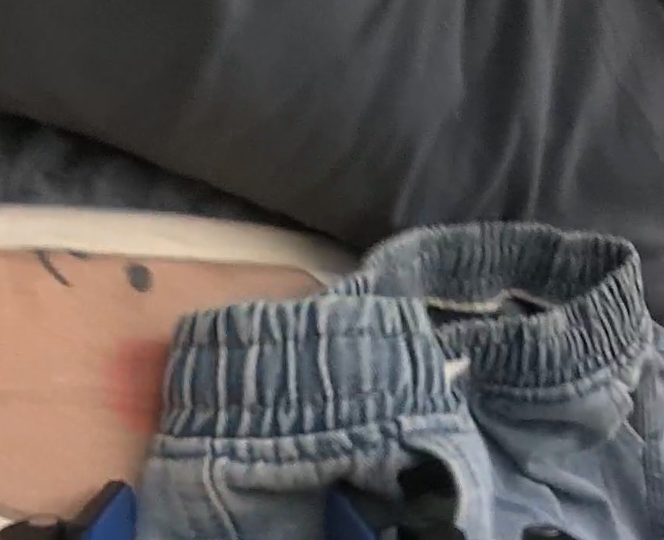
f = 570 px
Q1. From this vantage point, how far off is pixel column 178, row 85? Use centimetres.
A1. 16.2 cm.

Q2. What distance separates pixel column 55, row 75 from the camera? Use centimetres.
A2. 14.7 cm.

Q3. Camera-to-pixel column 221, row 205 range? Use centimetres.
A3. 24.3 cm.

